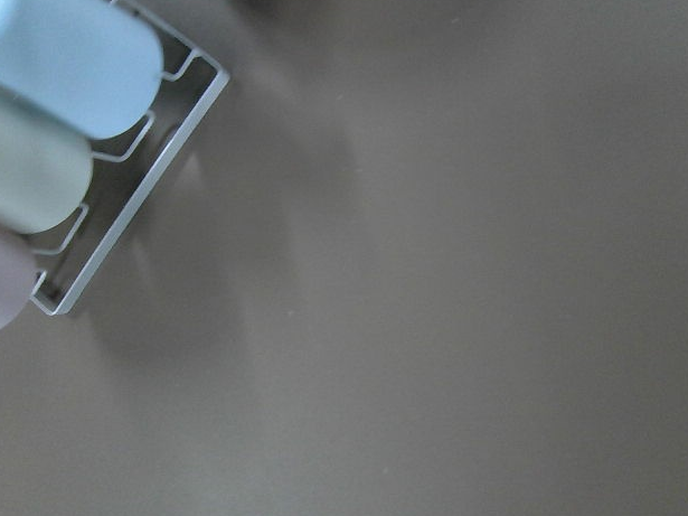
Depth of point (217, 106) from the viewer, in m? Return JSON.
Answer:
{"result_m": 0.39}
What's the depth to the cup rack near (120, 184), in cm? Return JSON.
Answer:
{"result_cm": 40}
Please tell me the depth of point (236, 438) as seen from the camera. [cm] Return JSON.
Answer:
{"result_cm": 38}
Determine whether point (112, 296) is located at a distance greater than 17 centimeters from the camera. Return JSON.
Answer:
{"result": true}
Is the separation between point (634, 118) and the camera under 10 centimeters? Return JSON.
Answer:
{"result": false}
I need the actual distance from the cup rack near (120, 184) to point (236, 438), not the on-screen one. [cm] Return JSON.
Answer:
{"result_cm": 21}
